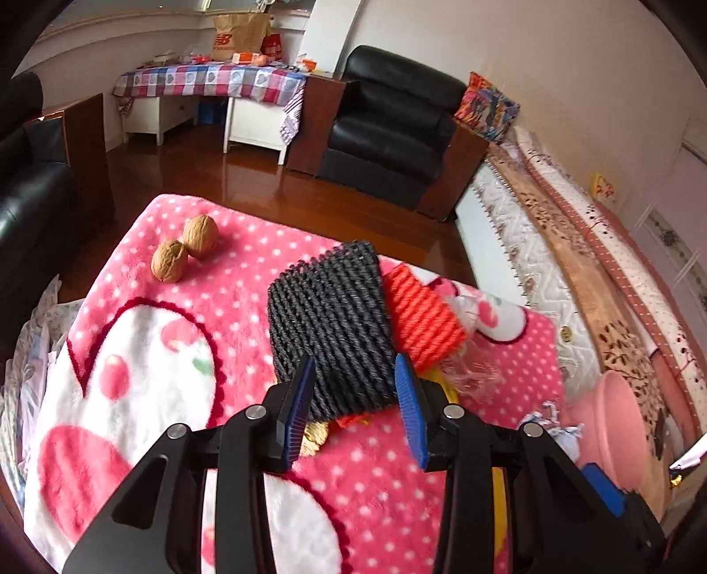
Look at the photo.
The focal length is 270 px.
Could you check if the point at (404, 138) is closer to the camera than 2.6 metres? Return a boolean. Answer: True
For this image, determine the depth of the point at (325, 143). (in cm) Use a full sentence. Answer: The point at (325, 143) lies at roughly 117.8 centimetres from the camera.
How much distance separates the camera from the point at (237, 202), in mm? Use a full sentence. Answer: The point at (237, 202) lies at roughly 1070 millimetres from the camera.
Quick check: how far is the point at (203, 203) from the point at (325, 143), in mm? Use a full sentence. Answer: The 3D distance between the point at (203, 203) and the point at (325, 143) comes to 1125 millimetres.
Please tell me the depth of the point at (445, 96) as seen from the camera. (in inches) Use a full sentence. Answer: Measured from the camera, the point at (445, 96) is 50.6 inches away.
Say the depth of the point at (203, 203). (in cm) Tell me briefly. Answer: The point at (203, 203) is at a depth of 24.1 centimetres.
